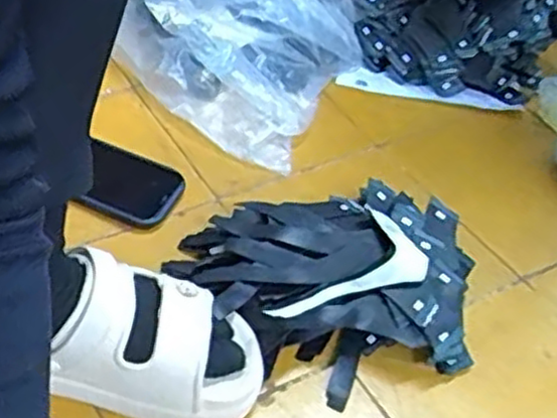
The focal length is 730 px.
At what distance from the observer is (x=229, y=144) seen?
759 millimetres

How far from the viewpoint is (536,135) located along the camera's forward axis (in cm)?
81.3

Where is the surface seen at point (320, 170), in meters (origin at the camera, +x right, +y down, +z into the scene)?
(0.038, -0.040, 0.763)

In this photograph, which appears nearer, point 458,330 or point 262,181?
point 458,330

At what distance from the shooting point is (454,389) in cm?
61.0

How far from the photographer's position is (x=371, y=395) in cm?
59.2

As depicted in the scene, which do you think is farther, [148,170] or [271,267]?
[148,170]

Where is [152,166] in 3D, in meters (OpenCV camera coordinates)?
(-0.125, -0.042, 0.706)

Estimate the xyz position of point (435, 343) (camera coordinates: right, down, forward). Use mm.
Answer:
(112, 101, 591)

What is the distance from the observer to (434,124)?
81.8 cm

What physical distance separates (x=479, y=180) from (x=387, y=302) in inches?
8.38

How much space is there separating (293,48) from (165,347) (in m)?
0.425

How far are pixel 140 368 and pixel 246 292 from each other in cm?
11.9

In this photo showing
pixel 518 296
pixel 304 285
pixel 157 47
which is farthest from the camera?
pixel 157 47

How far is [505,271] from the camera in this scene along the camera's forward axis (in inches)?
27.17

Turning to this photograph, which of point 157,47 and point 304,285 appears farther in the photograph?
point 157,47

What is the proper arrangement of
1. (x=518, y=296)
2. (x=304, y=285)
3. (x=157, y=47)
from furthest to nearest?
(x=157, y=47) → (x=518, y=296) → (x=304, y=285)

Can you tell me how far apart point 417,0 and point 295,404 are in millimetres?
505

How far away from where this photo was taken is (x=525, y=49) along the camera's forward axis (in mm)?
824

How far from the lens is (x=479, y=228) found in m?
0.716

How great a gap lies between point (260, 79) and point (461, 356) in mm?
346

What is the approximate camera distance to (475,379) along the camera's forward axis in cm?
61.7

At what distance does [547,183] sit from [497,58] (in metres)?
0.154
